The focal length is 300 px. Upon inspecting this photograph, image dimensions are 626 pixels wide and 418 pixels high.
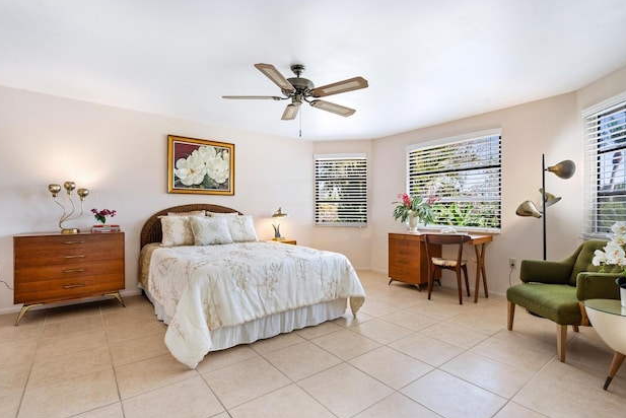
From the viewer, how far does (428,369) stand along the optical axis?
83.4 inches

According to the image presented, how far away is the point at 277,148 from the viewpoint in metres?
5.26

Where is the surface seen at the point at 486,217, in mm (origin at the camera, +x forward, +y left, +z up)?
(4107, -2388, -117)

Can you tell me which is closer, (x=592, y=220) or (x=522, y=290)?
(x=522, y=290)

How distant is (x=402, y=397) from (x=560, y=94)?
3707 millimetres

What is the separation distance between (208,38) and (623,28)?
3066 mm

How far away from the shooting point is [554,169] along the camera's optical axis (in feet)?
10.1

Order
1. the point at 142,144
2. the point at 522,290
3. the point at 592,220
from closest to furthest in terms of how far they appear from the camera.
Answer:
the point at 522,290, the point at 592,220, the point at 142,144

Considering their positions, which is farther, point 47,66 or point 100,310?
point 100,310

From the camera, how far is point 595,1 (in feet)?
6.14

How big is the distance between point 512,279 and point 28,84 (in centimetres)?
603

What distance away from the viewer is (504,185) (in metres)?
3.86

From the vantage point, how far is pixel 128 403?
1748mm

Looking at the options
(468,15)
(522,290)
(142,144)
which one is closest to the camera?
(468,15)

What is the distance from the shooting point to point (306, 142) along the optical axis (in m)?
5.61

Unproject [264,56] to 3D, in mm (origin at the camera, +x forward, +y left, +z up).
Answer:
(2507, 412, 1293)

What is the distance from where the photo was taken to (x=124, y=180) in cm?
386

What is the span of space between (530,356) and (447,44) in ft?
8.25

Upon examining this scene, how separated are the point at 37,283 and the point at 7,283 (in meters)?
0.65

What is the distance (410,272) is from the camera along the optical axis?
14.0ft

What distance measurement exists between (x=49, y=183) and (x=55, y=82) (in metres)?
1.13

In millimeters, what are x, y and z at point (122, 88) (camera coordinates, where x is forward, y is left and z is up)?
(3225, 2075, 1309)

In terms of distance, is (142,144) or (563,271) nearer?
(563,271)
